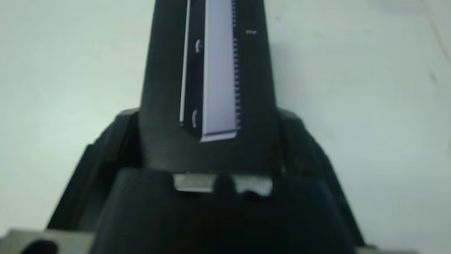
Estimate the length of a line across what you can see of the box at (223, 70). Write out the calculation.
Physical size ≈ 5.4 cm
Edge pixels: (146, 69), (270, 71)
Size in the image = √((270 - 146)² + (71 - 69)²) = 124 px
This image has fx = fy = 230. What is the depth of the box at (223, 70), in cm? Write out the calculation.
Distance = focal length × physical size / size in the image = 230 × 5.4 / 124 = 10.0 cm
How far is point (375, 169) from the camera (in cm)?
16.0
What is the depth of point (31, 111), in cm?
17.6
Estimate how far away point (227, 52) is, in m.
0.103
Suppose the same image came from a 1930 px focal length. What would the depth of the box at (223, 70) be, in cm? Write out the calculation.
Distance = focal length × physical size / size in the image = 1930 × 5.4 / 124 = 84.0 cm
